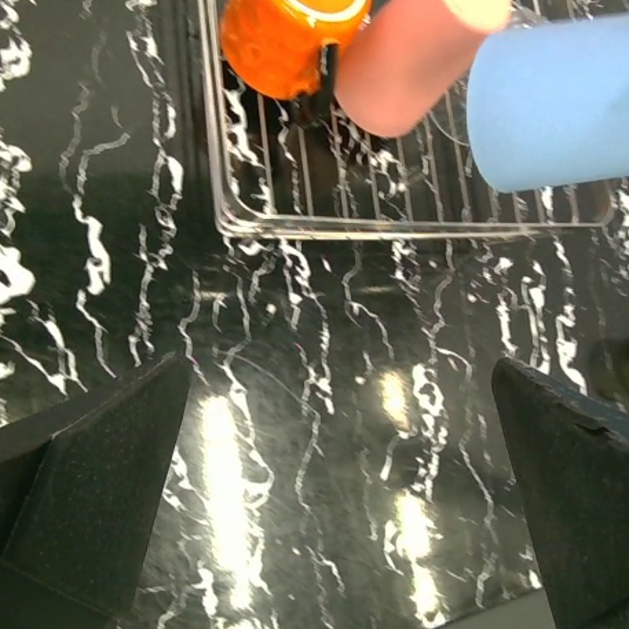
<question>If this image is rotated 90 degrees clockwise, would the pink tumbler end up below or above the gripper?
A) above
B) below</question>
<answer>B)</answer>
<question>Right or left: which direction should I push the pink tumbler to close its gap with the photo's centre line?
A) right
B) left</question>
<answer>B)</answer>
